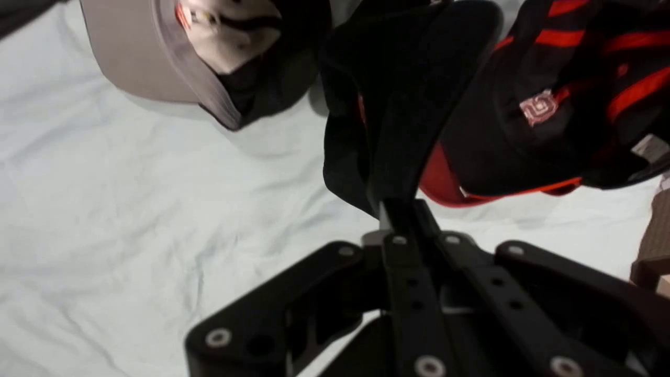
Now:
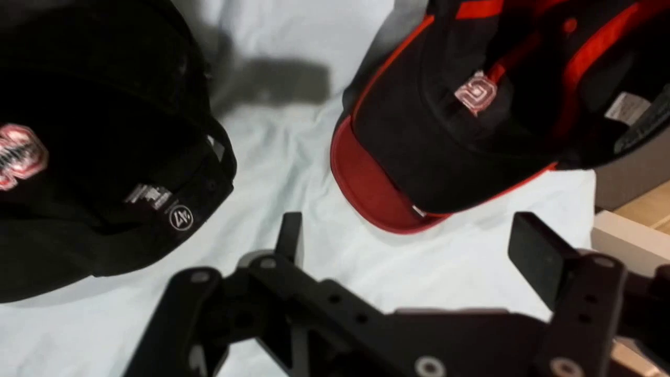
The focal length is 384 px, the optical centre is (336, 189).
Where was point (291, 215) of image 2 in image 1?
moved
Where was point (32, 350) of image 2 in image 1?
[168, 207]
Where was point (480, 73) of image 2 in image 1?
[548, 92]
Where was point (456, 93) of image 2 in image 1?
[522, 104]
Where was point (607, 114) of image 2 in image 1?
[633, 149]
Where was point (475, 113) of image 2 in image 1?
[532, 123]
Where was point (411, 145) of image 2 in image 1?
[471, 137]
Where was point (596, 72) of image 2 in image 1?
[632, 112]
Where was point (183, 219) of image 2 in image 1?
moved
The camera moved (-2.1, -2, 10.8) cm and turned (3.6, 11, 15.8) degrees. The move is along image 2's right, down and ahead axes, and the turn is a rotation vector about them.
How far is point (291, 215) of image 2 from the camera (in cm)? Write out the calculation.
In image 1: it moved, so can't triangulate
Depth by eye ≈ 15.2 cm
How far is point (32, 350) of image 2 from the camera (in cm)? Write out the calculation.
In image 1: (168, 207)
Lens distortion: small
With the camera's turn undone = (168, 207) rotated by (-3.6, -11, -15.8) degrees = (86, 296)
Parallax in x = 86 - 32 = 54 px
Pixels from centre = 86 - 336 = -250 px
Depth = (focal length * move right - pixels from centre * move ahead) / parallax = (384 * (-2.1) - (-250) * 10.8) / 54 = (-806.4 - (-2700)) / 54 = 1893.6 / 54 = 35.1 cm
